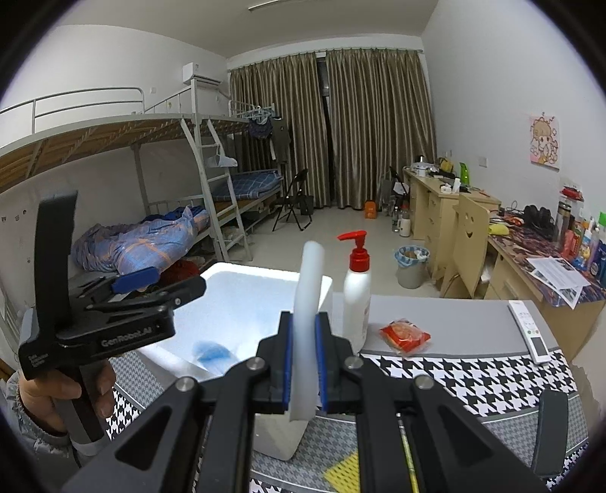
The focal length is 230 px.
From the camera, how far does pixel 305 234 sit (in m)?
2.85

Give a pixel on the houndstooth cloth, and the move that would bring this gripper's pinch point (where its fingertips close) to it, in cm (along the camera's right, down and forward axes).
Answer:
(474, 379), offset (26.8, 15.4, 12.5)

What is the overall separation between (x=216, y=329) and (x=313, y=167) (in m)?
3.67

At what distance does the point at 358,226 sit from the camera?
2.97 metres

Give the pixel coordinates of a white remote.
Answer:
(528, 330)

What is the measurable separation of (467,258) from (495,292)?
0.30m

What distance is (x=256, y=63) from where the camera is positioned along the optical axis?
2913 millimetres

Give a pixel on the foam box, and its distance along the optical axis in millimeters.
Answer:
[261,275], 285 millimeters

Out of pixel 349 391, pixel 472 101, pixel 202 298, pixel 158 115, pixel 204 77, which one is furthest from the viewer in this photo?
pixel 204 77

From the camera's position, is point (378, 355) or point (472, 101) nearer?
point (378, 355)

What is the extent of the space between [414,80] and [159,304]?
4043 mm

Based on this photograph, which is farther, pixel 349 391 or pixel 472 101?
pixel 472 101

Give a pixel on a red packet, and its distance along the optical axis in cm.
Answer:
(405, 336), 34.2 cm

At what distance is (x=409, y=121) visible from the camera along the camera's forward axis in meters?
2.85

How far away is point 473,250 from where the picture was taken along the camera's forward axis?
0.87 m

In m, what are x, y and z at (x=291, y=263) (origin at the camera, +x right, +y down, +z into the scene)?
(-0.113, 0.051, 2.216)

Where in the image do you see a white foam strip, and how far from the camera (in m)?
(309,296), 0.127 m

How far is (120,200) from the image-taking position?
1.84 meters

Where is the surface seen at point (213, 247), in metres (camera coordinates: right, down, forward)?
(-0.975, -0.114, 2.382)

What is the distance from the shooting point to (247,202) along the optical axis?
2844 millimetres

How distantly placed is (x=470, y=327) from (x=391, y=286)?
1.46 m

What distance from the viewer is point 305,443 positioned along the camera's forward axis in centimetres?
22.3
